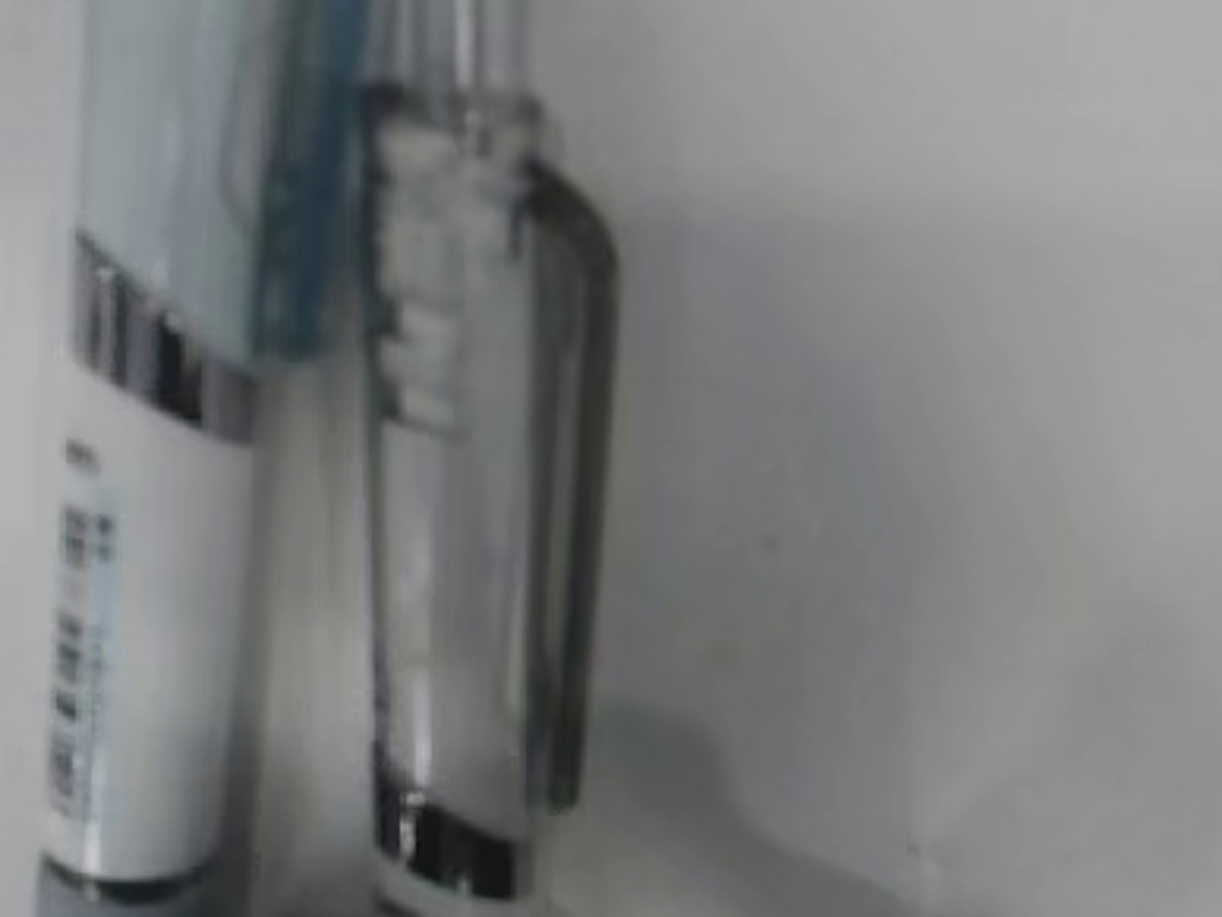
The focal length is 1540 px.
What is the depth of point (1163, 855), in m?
0.122
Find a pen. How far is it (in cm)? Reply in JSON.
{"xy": [489, 256], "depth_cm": 9.1}
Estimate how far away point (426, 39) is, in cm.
9.1
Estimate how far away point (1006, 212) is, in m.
0.102
